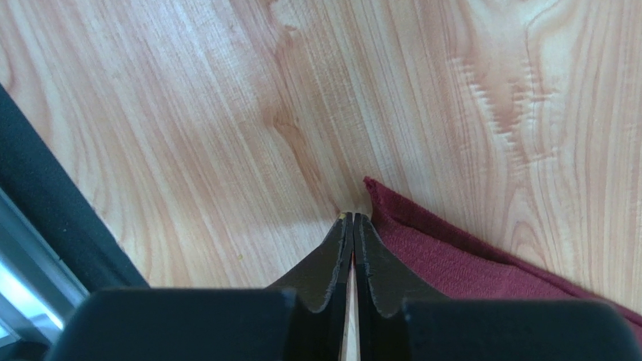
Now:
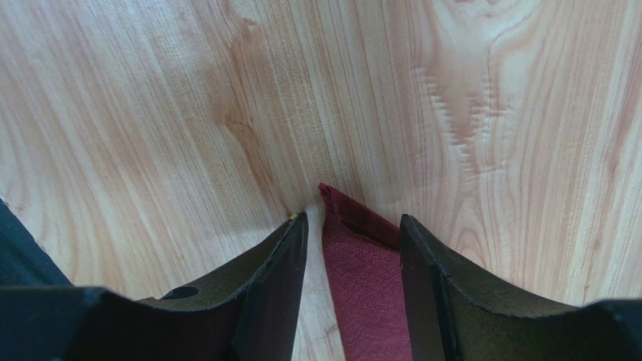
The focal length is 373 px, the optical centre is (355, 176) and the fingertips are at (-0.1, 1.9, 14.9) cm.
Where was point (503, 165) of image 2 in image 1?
[554, 152]
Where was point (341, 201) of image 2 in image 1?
[387, 195]
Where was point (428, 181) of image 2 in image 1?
[475, 172]
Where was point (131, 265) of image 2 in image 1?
[196, 264]
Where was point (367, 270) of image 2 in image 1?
[418, 265]
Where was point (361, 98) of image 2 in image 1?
[399, 92]
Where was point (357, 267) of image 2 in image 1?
[407, 261]
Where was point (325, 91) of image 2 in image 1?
[364, 87]
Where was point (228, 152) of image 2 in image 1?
[277, 153]
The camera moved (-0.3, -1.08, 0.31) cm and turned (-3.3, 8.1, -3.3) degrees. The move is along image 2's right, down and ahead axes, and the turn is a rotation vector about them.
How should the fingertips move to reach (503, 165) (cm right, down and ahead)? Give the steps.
Same point in image 1: (554, 152)
Lens distortion: small
Corrected for the turn = (554, 152) rotated by (3.3, -8.1, 3.3) degrees = (493, 142)
Disparity in y = 142 − 165 = -23 px
Pixels from centre = 142 − 176 = -34 px
Depth = (focal length × move down − pixels from centre × move ahead) / disparity = (373 × (-1.08) − (-34) × 0.31) / (-23) = (-402.84 − (-10.54)) / (-23) = -392.3 / (-23) = 17.1 cm
Right of the camera = (x − centre x) × depth / focal length = (503 − 355) × 17.1 / 373 = 6.8 cm
Down from the camera = (y − centre y) × depth / focal length = (165 − 176) × 17.1 / 373 = -0.5 cm
From the fingertips = (right, down, depth) − fingertips = (6.8, -0.5, 17.1) − (-0.1, 1.9, 14.9) = (6.9, -2.4, 2.2) cm
Would closing now pinch that exact spot? no
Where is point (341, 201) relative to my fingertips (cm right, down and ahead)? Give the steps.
Same point in image 1: (387, 195)
Lens distortion: small
Corrected for the turn = (387, 195) rotated by (3.3, -8.1, 3.3) degrees = (334, 174)
Disparity in y = 174 − 201 = -27 px
Pixels from centre = 174 − 176 = -2 px
Depth = (focal length × move down − pixels from centre × move ahead) / disparity = (373 × (-1.08) − (-2) × 0.31) / (-27) = (-402.84 − (-0.62)) / (-27) = -402.22 / (-27) = 14.9 cm
Right of the camera = (x − centre x) × depth / focal length = (341 − 355) × 14.9 / 373 = -0.6 cm
Down from the camera = (y − centre y) × depth / focal length = (201 − 176) × 14.9 / 373 = 1.0 cm
From the fingertips = (right, down, depth) − fingertips = (-0.6, 1.0, 14.9) − (-0.1, 1.9, 14.9) = (-0.5, -0.9, 0.0) cm
Would closing now pinch that exact spot? maybe
